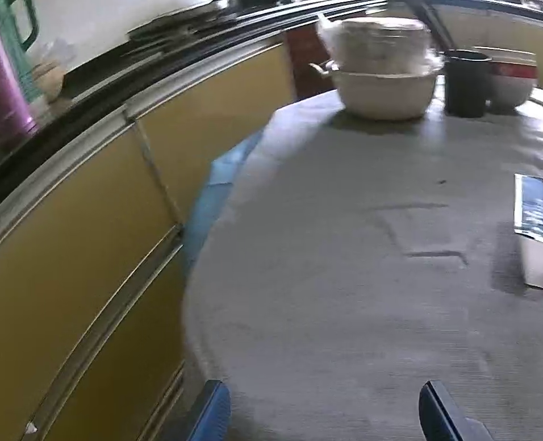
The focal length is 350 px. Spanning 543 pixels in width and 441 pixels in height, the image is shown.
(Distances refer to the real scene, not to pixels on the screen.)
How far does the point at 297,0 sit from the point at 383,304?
1020mm

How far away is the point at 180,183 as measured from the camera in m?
0.55

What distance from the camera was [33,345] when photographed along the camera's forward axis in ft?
1.14

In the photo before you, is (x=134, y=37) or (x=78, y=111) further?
(x=134, y=37)

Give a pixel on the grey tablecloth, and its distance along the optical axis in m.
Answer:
(380, 316), 0.238 m

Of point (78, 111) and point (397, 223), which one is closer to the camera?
point (397, 223)

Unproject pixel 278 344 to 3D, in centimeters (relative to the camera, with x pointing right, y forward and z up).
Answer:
(0.4, 23.9, -8.8)

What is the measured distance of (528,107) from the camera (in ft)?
1.64

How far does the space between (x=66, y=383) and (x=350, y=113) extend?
0.59 meters

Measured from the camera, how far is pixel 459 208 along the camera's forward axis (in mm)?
312

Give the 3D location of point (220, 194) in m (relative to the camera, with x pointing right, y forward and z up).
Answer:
(-0.060, 0.413, 0.032)

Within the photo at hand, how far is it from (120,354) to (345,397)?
1.341 feet

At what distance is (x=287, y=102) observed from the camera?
76.7cm

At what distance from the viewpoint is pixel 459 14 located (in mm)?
1175

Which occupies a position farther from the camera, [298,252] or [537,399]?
[298,252]

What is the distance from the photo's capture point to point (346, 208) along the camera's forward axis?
0.34m

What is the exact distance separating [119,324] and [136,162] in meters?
0.24

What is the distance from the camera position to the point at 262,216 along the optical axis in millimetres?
362
